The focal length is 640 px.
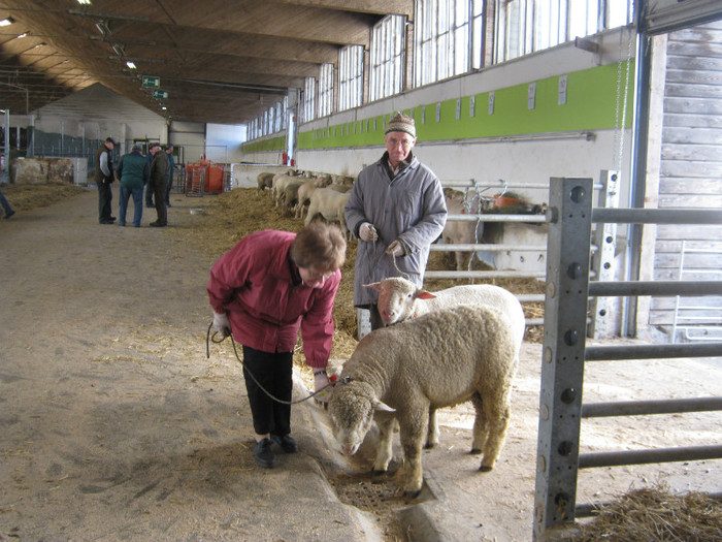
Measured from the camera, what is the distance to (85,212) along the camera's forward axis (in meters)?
16.7

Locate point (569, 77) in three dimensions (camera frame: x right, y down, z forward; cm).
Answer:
(264, -244, 813)

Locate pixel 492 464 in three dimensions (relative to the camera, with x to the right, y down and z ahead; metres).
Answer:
(0.74, 1.09, 3.64)

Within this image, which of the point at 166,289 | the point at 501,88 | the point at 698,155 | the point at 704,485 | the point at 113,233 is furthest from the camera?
the point at 113,233

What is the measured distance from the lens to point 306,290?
10.8 feet

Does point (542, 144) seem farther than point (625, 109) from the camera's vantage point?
Yes

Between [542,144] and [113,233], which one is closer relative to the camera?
[542,144]

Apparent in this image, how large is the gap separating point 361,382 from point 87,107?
47440 millimetres

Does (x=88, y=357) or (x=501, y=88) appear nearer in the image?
(x=88, y=357)

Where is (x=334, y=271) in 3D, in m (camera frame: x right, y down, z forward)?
(-0.12, 0.00, 3.03)

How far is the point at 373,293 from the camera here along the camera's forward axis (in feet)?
13.5

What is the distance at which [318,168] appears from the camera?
85.5 ft

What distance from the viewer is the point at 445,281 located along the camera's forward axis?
28.7ft

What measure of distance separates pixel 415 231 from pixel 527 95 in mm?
6136

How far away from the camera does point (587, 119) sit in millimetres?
7633

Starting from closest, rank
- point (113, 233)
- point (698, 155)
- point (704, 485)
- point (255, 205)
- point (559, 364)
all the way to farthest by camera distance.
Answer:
1. point (559, 364)
2. point (704, 485)
3. point (698, 155)
4. point (113, 233)
5. point (255, 205)

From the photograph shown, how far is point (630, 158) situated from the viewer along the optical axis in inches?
264

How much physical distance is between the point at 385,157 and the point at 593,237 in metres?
3.30

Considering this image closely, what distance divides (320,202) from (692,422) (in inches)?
409

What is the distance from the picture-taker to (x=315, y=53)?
2377cm

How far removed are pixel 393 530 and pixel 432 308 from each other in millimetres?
1533

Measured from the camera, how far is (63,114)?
44.6m

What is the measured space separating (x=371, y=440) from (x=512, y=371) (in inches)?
43.8
